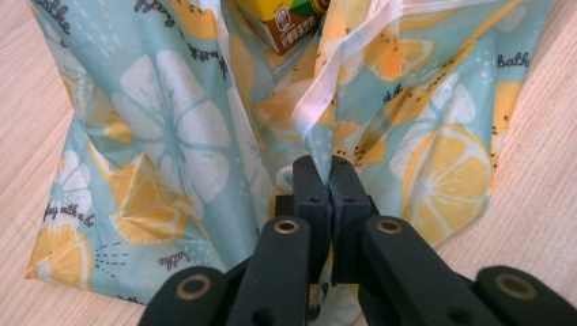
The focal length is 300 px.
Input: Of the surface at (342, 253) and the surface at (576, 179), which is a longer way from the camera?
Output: The surface at (576, 179).
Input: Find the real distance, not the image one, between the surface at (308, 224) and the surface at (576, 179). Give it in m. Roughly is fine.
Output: Roughly 0.11m.
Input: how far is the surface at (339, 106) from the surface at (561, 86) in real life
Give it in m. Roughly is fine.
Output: Roughly 0.10m.
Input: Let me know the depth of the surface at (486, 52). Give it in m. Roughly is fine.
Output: Roughly 0.10m.
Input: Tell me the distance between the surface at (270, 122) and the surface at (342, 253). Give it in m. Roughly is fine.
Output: Roughly 0.09m.
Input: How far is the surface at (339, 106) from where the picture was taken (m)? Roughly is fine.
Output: Roughly 0.10m.
